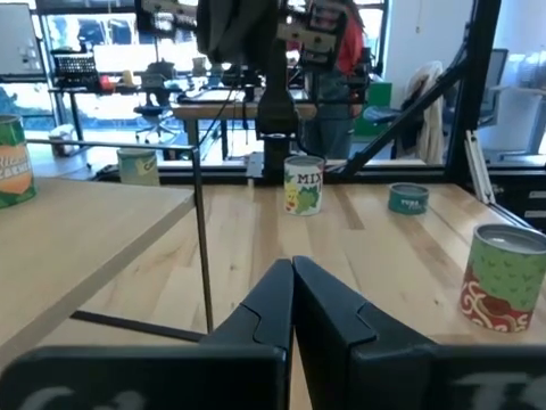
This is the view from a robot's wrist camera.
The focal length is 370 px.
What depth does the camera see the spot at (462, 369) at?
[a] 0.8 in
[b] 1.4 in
b
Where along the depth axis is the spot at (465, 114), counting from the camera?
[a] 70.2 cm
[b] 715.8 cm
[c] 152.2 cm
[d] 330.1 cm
a
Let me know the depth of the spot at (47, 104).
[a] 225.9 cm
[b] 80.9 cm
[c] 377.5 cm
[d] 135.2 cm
c
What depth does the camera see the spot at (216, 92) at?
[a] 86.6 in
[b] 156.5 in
a
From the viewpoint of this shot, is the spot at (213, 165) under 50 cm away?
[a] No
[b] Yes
a
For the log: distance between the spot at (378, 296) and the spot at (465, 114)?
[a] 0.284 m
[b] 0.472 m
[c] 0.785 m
b
